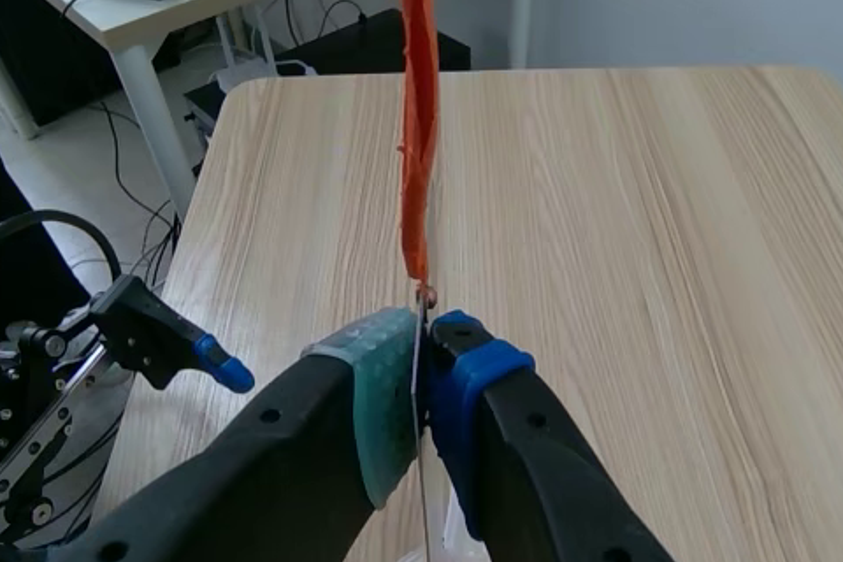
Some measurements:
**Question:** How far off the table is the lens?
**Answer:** 36.2 cm.

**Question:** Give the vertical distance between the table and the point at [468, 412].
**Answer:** 27.7 cm.

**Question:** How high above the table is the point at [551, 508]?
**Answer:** 29.5 cm.

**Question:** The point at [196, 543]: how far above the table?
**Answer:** 29.7 cm.

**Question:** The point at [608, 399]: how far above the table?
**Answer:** 0.0 cm.

